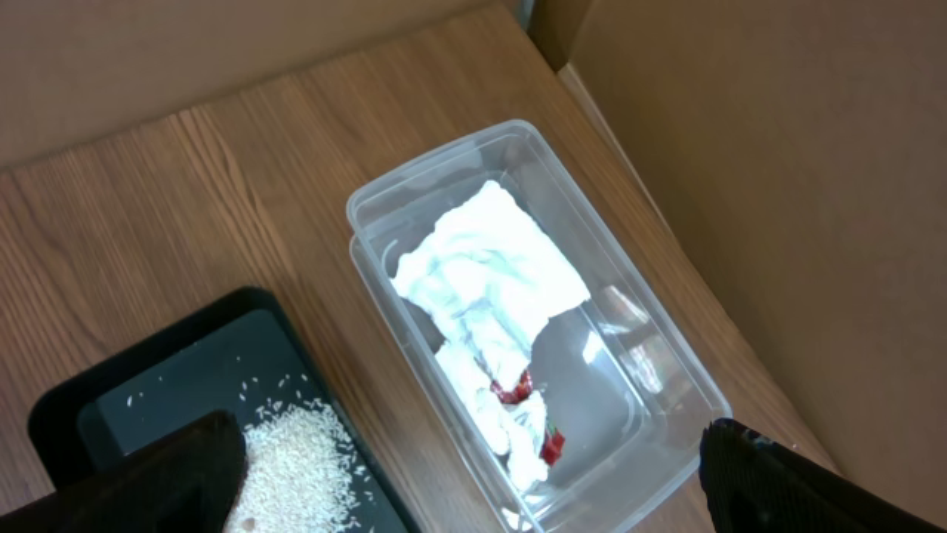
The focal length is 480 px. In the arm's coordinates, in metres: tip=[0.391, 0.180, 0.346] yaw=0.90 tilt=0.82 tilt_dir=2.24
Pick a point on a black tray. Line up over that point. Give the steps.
Black tray: pixel (231, 345)
Going straight down, the gripper lands at: (378, 435)
Error right in the image ~ -0.131 m
Error up in the image ~ 0.071 m
Image right, in the arm's axes = (cos(yaw), sin(yaw)) = (cos(0.90), sin(0.90)) = (0.622, 0.783)
Image up, in the arm's axes = (-sin(yaw), cos(yaw)) = (-0.783, 0.622)
Move = error right * image right + error up * image up = -0.131 * (0.622, 0.783) + 0.071 * (-0.783, 0.622) = (-0.137, -0.058) m
Target = tip + move = (0.391, 0.180) + (-0.137, -0.058) = (0.254, 0.122) m
Length of the move = sqrt((-0.137)**2 + (-0.058)**2) = 0.149 m
Lined up before the move (within 0.02 m)? 0.149 >= 0.02, so no
